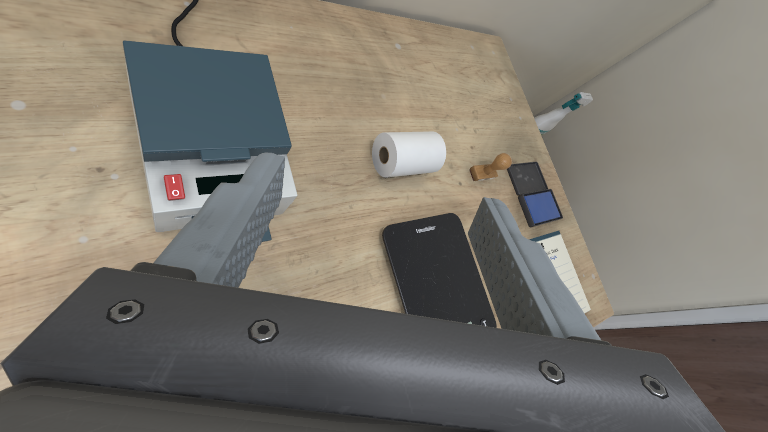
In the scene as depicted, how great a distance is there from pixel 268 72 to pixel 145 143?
16.8 cm

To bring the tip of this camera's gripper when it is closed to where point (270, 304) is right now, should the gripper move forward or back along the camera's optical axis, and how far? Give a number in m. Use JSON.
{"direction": "back", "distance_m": 0.090}

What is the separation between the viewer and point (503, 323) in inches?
4.51

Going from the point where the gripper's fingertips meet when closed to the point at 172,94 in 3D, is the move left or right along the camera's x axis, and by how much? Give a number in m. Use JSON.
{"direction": "left", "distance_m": 0.222}

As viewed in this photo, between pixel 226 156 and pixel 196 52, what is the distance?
0.129m

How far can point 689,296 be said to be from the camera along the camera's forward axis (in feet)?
4.257

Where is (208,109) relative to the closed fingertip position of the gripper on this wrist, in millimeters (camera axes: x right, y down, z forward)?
(-191, -108, 238)

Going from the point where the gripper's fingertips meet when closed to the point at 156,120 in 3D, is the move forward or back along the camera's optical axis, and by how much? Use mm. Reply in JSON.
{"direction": "forward", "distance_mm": 207}

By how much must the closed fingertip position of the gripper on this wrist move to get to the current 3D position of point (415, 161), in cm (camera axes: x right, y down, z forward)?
(5.1, -7.9, 42.1)

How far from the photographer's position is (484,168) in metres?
0.718

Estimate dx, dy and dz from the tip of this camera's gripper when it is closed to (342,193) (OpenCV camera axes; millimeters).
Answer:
(-64, -27, 407)

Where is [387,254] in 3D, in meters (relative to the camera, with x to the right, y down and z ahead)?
(0.005, 0.059, 0.548)

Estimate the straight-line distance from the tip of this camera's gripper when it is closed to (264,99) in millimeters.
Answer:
337

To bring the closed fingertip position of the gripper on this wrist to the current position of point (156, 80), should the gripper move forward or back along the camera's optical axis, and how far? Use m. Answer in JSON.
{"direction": "forward", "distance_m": 0.220}

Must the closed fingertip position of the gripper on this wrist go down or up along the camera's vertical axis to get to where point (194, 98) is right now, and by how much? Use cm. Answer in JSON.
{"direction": "up", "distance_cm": 11.9}

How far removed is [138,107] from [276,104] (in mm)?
141

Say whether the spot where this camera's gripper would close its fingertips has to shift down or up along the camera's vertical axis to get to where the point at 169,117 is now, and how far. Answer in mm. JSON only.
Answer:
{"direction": "up", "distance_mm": 93}

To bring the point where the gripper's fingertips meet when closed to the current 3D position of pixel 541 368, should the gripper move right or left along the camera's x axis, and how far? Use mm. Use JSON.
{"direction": "right", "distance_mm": 29}

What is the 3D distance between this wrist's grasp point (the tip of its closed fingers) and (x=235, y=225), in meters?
0.068

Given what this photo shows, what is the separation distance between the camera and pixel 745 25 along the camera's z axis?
1.085m
